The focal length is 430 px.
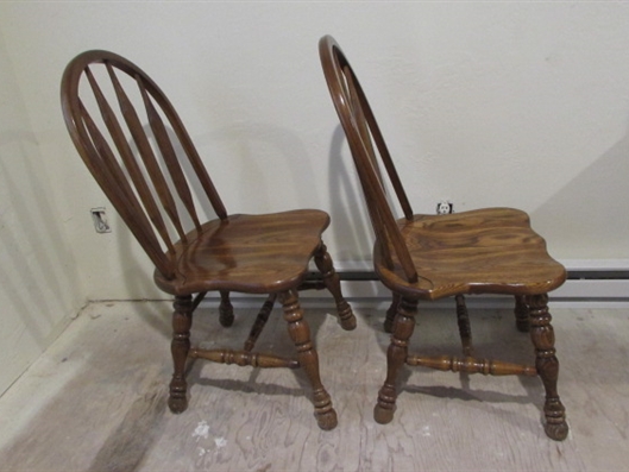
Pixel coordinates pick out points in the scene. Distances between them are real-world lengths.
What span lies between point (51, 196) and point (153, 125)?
0.66 m

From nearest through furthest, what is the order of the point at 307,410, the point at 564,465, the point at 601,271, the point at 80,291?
the point at 564,465 → the point at 307,410 → the point at 601,271 → the point at 80,291

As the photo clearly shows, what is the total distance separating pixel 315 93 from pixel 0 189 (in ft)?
3.31

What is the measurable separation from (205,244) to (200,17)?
0.67 metres

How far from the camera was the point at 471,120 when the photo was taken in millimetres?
1259

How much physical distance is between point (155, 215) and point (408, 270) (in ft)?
1.98

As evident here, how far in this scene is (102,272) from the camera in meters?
1.66

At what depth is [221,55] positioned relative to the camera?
1.28 m

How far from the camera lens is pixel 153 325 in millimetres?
1564

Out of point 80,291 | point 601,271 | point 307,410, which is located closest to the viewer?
point 307,410

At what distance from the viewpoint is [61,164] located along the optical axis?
4.96 feet

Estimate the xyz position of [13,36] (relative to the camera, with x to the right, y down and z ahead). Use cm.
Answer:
(-94, -63, 136)

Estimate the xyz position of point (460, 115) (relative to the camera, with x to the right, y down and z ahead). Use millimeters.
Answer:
(436, -358, 1258)

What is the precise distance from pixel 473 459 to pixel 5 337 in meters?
1.37

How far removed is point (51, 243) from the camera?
153 cm

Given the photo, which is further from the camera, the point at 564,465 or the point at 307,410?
the point at 307,410

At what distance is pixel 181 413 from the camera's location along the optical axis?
1168 mm

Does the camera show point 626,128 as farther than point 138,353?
No

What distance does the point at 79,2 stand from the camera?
129 centimetres

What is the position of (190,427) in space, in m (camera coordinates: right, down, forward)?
(-0.32, 0.50, 1.13)

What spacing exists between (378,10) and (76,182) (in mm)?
1168

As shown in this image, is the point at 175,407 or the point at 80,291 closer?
the point at 175,407

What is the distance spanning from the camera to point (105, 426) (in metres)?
1.16
